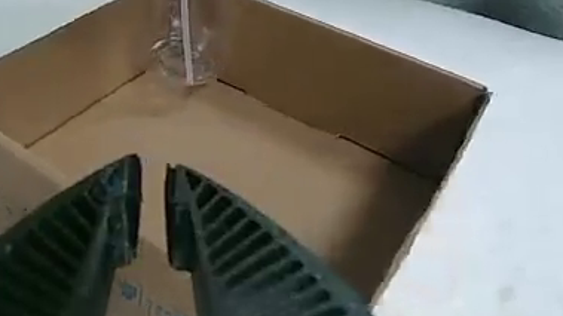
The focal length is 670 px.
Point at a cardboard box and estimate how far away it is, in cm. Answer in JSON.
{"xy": [336, 132], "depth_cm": 31.5}
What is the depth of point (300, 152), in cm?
30.7
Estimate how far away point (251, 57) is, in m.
0.32
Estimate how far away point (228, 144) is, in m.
0.31
